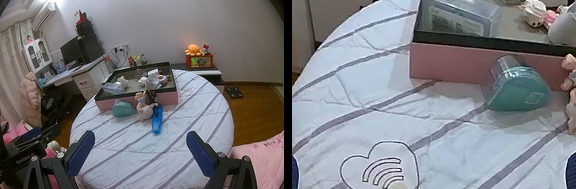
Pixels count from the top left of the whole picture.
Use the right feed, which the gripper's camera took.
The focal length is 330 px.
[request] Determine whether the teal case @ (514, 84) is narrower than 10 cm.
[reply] Yes.
